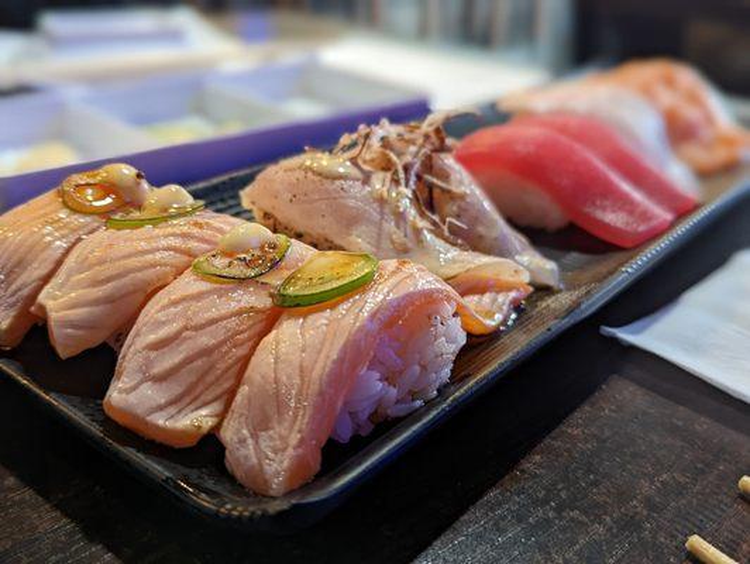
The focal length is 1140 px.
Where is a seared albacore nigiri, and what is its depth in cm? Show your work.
Location: (394, 203)
Endpoints: (264, 172), (554, 265)
Apparent size = sqrt((554 - 264)^2 + (265 - 172)^2) = 305 px
Physical size ≈ 7.9 cm
Distance = focal length * physical size / apparent size = 1140 * 7.9 / 305 = 29.5 cm
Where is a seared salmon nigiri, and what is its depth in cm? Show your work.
Location: (341, 371)
Endpoints: (229, 464), (446, 284)
Apparent size = sqrt((446 - 229)^2 + (464 - 284)^2) = 282 px
Physical size ≈ 5.9 cm
Distance = focal length * physical size / apparent size = 1140 * 5.9 / 282 = 23.9 cm
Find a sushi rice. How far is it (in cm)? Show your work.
Location: (402, 371)
Endpoints: (336, 439), (456, 316)
Apparent size = sqrt((456 - 336)^2 + (439 - 316)^2) = 172 px
Physical size ≈ 3.7 cm
Distance = focal length * physical size / apparent size = 1140 * 3.7 / 172 = 24.5 cm
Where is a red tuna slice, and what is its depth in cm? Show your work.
Location: (557, 185)
Endpoints: (461, 143), (664, 227)
Apparent size = sqrt((664 - 461)^2 + (227 - 143)^2) = 220 px
Physical size ≈ 6.6 cm
Distance = focal length * physical size / apparent size = 1140 * 6.6 / 220 = 34.2 cm
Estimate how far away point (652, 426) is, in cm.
26.8
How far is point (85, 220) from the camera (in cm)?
27.4
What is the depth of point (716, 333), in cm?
29.4
